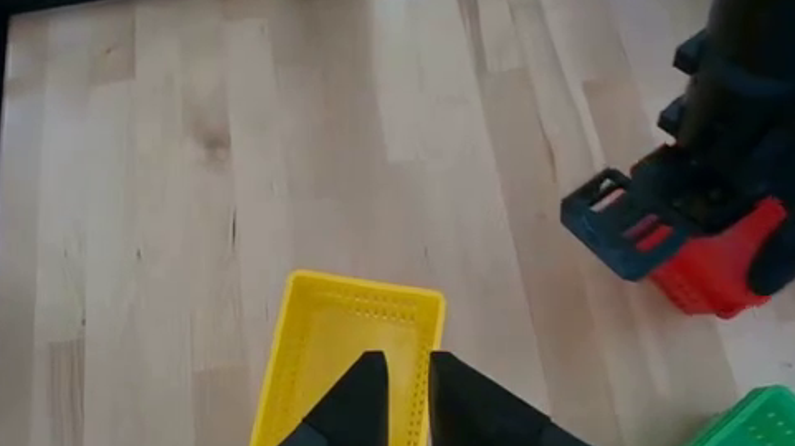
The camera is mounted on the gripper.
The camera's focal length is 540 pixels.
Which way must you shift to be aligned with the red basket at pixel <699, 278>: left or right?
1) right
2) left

1

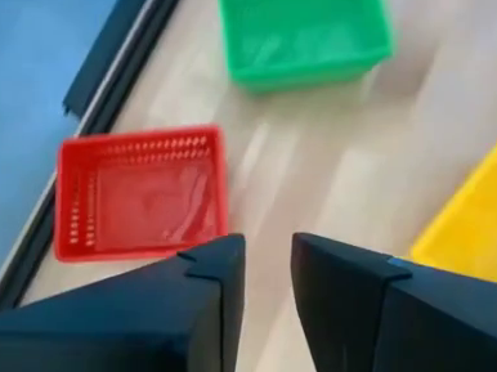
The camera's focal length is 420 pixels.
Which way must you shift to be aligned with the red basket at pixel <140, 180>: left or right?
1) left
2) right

1

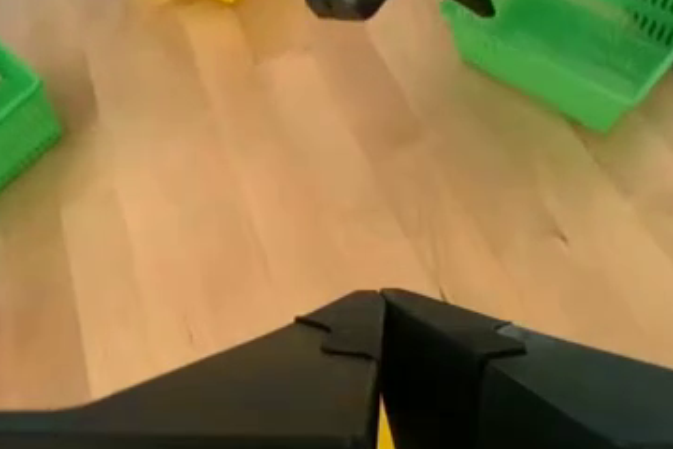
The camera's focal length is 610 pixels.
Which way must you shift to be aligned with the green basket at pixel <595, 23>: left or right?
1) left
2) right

2

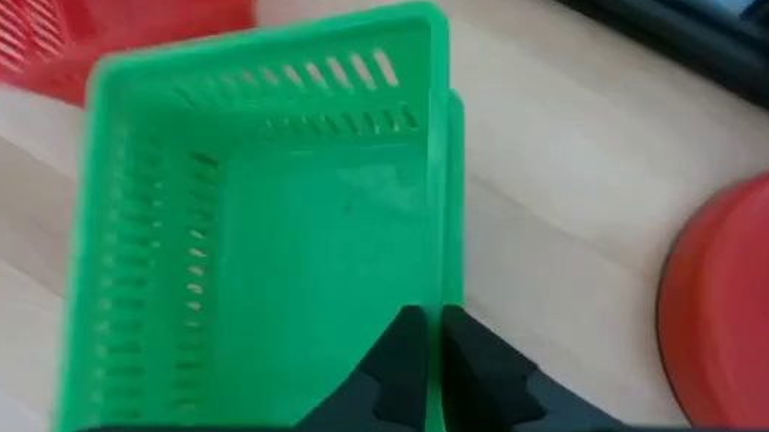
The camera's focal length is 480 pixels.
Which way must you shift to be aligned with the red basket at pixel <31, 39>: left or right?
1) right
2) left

2

